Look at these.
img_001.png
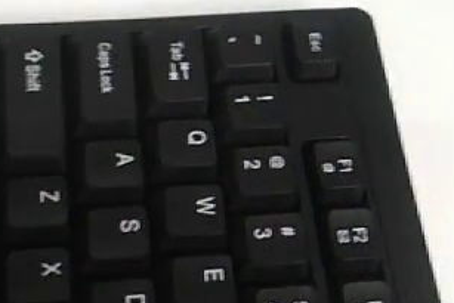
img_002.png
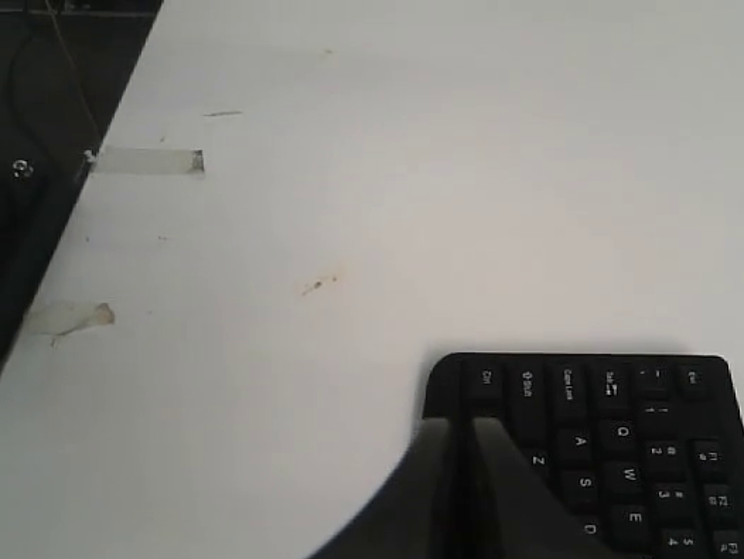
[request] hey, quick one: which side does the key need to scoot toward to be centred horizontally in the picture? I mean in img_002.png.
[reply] left
